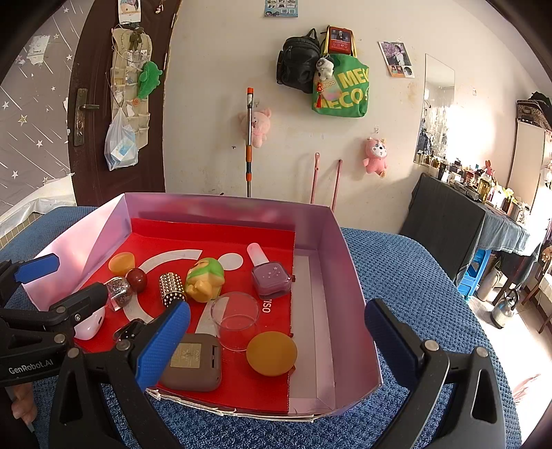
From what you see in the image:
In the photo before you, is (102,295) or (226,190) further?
(226,190)

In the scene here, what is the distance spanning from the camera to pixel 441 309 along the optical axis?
7.88 inches

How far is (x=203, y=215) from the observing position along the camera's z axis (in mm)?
275

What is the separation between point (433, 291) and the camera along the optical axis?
0.760ft

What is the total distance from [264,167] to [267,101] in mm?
430

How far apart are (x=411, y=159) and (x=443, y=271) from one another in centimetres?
127.5

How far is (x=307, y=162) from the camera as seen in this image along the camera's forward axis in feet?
4.11

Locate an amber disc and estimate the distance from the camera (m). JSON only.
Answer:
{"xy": [272, 352], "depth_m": 0.140}

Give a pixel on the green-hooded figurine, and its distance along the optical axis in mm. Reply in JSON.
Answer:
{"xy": [205, 278], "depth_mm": 186}

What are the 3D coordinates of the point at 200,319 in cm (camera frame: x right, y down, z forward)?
(-7.1, 7.5, 18.0)

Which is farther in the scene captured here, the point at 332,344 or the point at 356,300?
the point at 332,344

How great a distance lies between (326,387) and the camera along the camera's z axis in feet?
0.43

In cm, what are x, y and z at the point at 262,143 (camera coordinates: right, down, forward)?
(-8.4, -55.5, 113.0)

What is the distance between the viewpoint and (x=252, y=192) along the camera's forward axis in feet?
4.52

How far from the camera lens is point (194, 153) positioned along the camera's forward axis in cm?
126.3

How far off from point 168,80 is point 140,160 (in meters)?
0.60

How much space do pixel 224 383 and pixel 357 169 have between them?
4.499ft

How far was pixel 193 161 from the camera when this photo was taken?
50.97 inches

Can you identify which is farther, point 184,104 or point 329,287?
point 184,104

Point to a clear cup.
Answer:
[235, 319]
